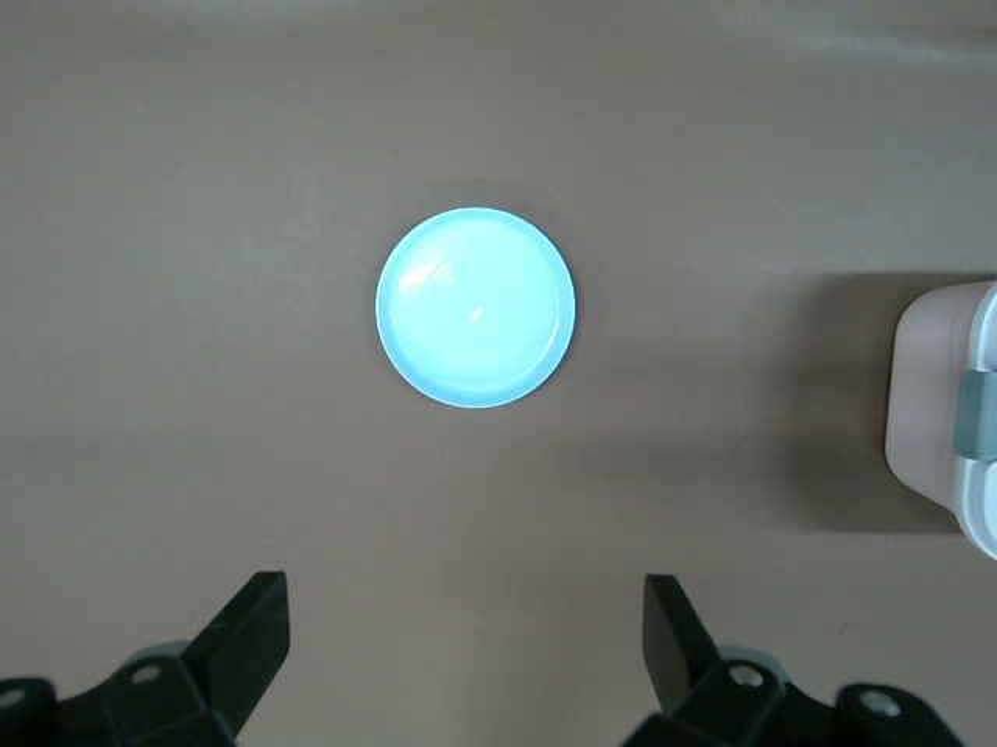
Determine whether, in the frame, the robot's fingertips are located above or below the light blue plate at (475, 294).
below
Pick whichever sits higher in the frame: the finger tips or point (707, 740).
the finger tips
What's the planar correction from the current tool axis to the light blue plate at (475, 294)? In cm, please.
1.6 to the left; 10.6 up
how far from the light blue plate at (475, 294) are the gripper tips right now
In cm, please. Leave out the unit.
43.1
